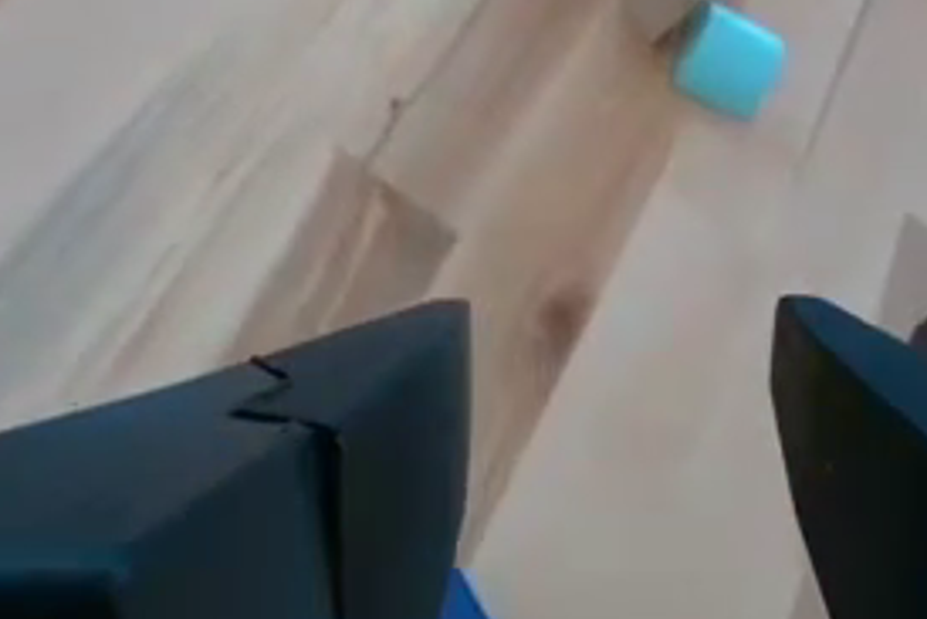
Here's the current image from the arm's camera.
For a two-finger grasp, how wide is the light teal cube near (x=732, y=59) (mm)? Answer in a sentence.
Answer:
The breadth of the light teal cube near (x=732, y=59) is about 34 mm.
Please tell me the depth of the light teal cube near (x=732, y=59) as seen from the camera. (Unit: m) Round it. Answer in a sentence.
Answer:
The light teal cube near (x=732, y=59) sits 0.36 m from the camera.
